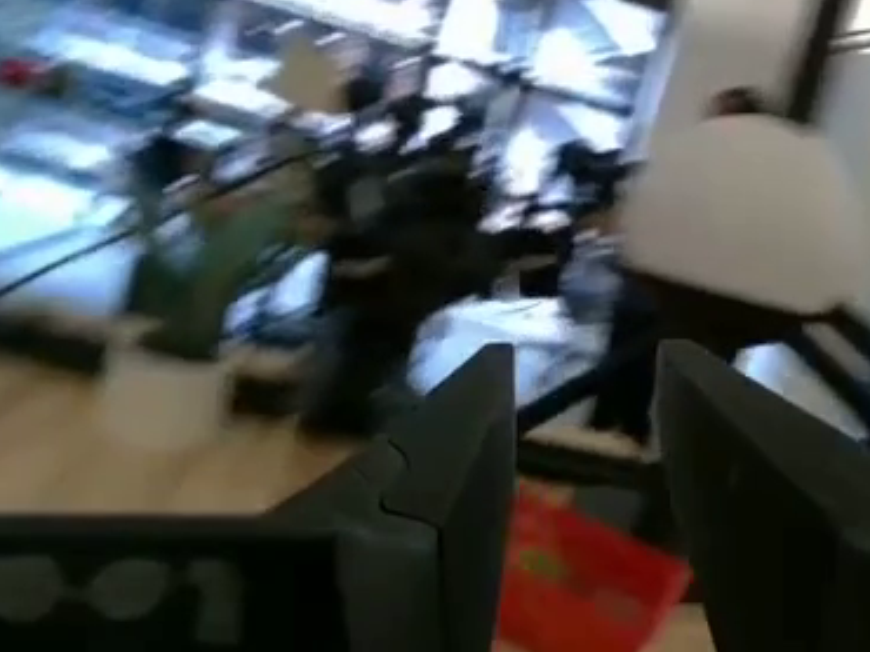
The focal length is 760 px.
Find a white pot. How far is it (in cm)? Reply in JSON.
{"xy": [168, 396], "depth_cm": 61.6}
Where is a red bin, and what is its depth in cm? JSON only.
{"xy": [563, 613], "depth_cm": 50.2}
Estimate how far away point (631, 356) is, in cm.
79.2
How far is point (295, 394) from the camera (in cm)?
79.2
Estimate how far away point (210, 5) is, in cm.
378.4
